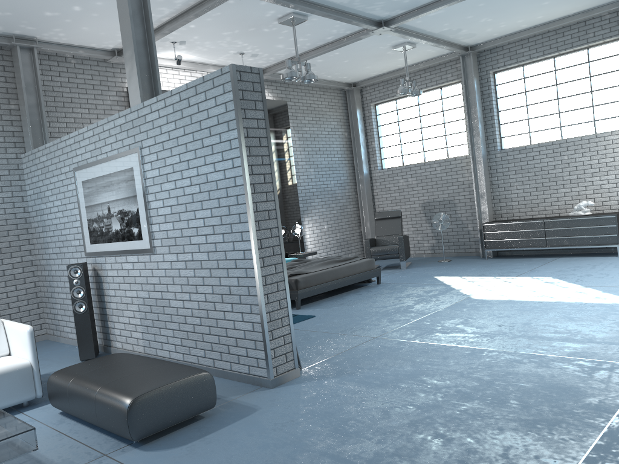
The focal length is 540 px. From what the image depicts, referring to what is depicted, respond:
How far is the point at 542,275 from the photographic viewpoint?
25.0 ft

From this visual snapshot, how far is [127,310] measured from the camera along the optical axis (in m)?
5.60

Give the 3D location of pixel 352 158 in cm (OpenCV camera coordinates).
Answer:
(99, -168, 1225)

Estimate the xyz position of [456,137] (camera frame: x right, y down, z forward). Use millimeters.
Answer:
(2990, -1930, 10935)

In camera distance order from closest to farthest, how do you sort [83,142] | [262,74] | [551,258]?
[262,74], [83,142], [551,258]

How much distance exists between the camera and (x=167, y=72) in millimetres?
8835

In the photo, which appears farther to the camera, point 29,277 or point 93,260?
point 29,277

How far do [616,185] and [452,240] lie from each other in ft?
10.4

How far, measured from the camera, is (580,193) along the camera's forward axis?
9.27 metres

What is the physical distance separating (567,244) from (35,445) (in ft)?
27.7

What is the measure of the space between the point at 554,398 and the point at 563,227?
6416mm

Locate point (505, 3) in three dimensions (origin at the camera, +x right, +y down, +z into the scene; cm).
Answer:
(290, -337, 792)

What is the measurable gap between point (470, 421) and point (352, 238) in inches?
355

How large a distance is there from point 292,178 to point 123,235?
18.0ft

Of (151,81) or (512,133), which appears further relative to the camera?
(512,133)

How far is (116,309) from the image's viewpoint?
18.9 feet

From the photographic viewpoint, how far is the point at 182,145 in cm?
460

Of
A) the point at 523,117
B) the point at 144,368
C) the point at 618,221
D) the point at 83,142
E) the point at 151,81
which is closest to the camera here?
the point at 144,368

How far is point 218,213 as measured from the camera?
4.36m

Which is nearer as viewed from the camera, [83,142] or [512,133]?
[83,142]

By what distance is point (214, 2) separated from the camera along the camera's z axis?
20.7ft

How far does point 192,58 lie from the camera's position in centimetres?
880

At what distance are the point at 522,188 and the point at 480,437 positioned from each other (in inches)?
309
